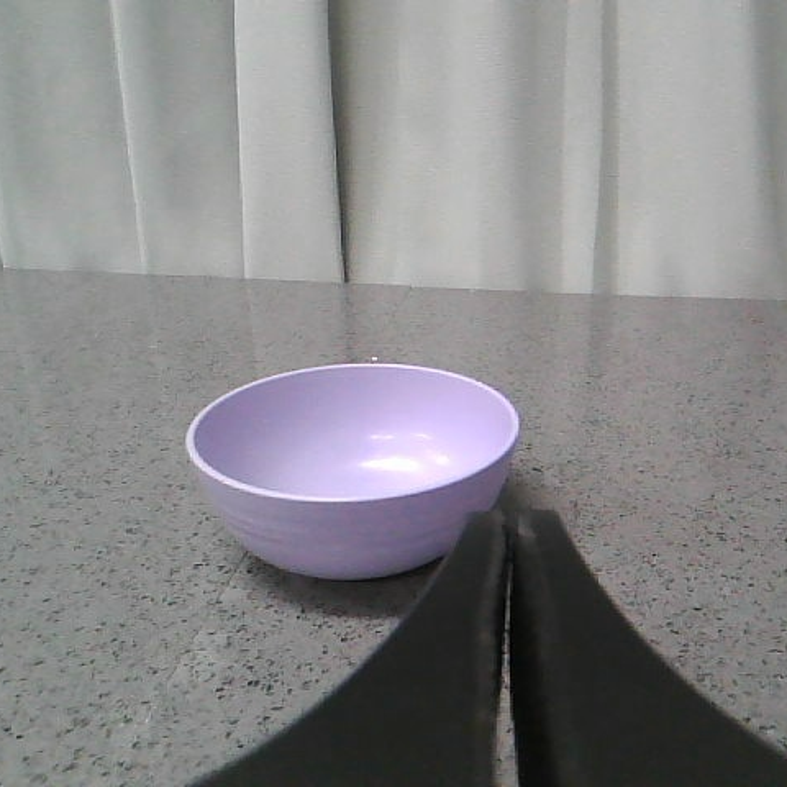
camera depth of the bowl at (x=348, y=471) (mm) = 381
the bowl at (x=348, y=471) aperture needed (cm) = 11.3
